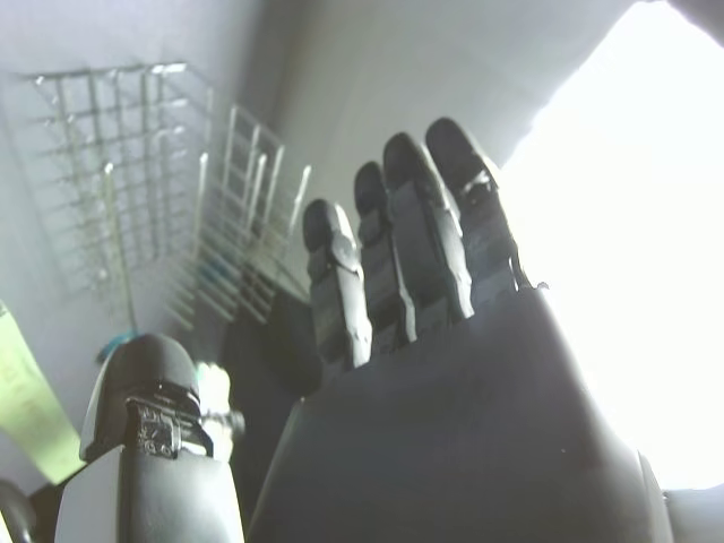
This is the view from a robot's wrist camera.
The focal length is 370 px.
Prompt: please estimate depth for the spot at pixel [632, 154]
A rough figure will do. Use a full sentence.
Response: From where the picture was taken, the spot at pixel [632, 154] is about 35cm away.

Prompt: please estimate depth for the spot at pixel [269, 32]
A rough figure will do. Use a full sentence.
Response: From where the picture was taken, the spot at pixel [269, 32] is about 37cm away.

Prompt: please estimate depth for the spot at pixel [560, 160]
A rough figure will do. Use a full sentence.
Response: From where the picture was taken, the spot at pixel [560, 160] is about 37cm away.

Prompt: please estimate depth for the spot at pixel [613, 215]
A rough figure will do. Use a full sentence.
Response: From where the picture was taken, the spot at pixel [613, 215] is about 39cm away.

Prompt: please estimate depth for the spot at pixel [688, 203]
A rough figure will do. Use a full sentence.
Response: From where the picture was taken, the spot at pixel [688, 203] is about 36cm away.

